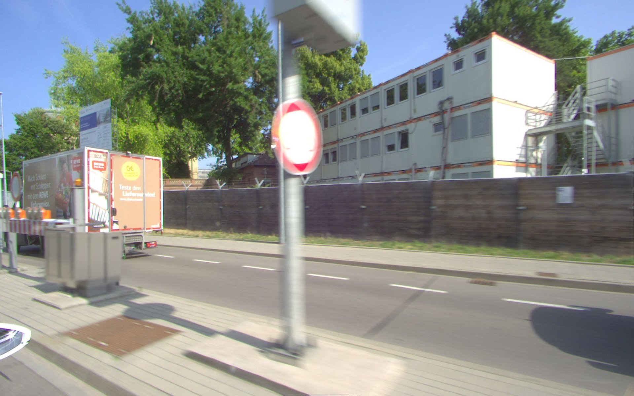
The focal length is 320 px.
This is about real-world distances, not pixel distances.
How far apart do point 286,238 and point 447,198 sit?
629cm

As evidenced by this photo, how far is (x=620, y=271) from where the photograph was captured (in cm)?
668

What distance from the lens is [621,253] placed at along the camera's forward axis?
26.7ft

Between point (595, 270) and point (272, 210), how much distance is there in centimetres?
1081

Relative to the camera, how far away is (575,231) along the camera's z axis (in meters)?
8.64

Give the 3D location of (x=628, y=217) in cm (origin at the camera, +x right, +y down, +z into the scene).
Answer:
(774, 33, 805)

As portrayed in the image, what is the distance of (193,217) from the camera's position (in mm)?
16843

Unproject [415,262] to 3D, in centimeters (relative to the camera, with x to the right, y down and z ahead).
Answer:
(247, 141, 813)

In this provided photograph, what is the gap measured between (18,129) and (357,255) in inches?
2638

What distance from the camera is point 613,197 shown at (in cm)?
819

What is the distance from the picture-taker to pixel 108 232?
893 cm

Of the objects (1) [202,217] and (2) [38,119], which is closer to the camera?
(1) [202,217]

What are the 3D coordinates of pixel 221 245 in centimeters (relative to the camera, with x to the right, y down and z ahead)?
(-360, 148, 1220)

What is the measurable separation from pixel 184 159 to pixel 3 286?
2196 inches

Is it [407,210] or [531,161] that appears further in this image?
[531,161]

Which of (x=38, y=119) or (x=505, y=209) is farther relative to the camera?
(x=38, y=119)

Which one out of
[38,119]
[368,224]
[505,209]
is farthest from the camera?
[38,119]

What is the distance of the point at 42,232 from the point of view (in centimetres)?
576

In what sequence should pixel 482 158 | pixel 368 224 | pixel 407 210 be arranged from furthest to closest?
pixel 482 158 > pixel 368 224 > pixel 407 210

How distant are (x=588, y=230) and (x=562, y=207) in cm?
80

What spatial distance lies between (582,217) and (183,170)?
64513 mm

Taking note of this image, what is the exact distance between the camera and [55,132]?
57.2 meters

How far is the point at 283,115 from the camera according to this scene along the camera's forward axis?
2513 millimetres
